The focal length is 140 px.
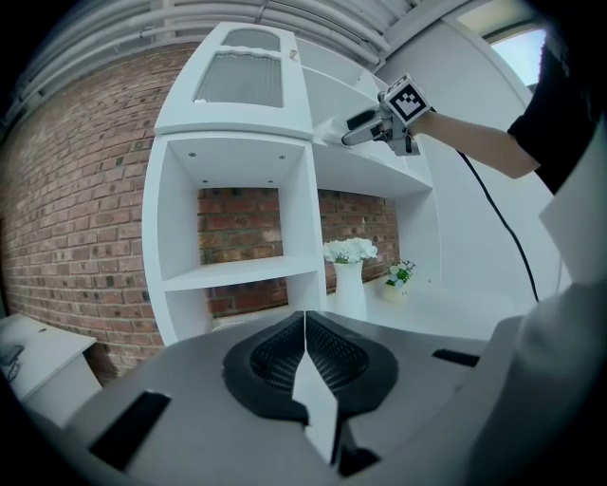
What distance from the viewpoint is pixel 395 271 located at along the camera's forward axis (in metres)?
0.504

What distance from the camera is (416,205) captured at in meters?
0.627

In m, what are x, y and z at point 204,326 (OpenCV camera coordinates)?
(-0.253, 0.214, 0.292)

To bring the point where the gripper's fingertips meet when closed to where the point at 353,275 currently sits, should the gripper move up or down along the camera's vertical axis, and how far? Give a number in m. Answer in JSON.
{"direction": "down", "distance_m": 0.028}

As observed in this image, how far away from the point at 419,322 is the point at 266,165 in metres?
0.637

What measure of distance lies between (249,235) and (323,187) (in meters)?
0.336

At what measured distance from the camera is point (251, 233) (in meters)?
0.497

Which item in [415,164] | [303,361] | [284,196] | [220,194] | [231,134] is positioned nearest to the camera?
[231,134]

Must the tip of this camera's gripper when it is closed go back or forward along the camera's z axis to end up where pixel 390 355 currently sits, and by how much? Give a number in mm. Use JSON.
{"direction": "back", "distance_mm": 66}

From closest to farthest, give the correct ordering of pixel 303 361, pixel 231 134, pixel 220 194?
pixel 231 134, pixel 303 361, pixel 220 194

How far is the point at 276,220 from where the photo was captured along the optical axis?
53.6cm

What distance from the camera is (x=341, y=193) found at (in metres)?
0.684

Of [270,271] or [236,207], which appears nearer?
[270,271]

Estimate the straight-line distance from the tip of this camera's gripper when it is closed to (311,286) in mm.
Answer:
175

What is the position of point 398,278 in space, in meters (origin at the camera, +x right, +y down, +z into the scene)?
(0.380, 0.144, 0.501)

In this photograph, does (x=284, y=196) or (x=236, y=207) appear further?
(x=236, y=207)

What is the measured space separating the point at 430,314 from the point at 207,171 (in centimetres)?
79.3

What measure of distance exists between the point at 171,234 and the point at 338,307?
0.398 metres

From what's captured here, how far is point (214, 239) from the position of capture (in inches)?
17.42

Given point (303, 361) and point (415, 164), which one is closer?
point (303, 361)

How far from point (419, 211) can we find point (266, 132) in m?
0.784

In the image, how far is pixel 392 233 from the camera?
0.862m

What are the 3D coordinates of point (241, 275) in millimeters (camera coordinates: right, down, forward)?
(-93, 50, 202)

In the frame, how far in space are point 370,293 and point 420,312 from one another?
227 millimetres

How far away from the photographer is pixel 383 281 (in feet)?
2.082

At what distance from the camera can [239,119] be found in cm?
18.9

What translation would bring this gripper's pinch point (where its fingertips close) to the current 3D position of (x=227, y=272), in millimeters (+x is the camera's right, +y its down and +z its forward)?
(-133, -4, 105)
